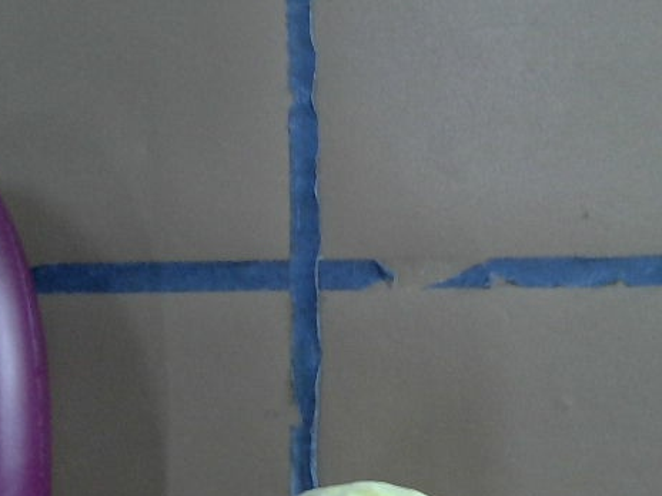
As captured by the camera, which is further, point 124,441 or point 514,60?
point 514,60

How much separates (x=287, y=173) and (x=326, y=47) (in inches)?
1.95

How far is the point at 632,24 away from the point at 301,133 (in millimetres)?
127

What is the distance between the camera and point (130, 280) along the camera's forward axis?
227mm

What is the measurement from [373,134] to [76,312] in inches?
4.75

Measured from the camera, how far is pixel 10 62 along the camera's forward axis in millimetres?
245

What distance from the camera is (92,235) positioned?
23.0cm

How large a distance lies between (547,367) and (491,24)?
0.125 meters

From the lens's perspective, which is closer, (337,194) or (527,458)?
(527,458)

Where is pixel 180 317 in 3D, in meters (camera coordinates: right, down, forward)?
(-0.051, 0.024, 0.224)

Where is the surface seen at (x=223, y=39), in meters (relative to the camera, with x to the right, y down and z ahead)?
(-0.040, -0.077, 0.246)

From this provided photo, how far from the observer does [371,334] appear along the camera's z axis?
0.222 meters

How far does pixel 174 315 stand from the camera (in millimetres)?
224

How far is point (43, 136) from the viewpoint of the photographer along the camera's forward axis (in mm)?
239

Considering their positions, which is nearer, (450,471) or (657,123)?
(450,471)

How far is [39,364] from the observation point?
19.7cm

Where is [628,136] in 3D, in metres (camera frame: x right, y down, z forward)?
(0.105, -0.039, 0.236)

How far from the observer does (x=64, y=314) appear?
22.4cm

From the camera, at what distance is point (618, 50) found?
243 millimetres

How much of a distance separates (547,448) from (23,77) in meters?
0.226

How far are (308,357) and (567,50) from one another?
14.4 cm
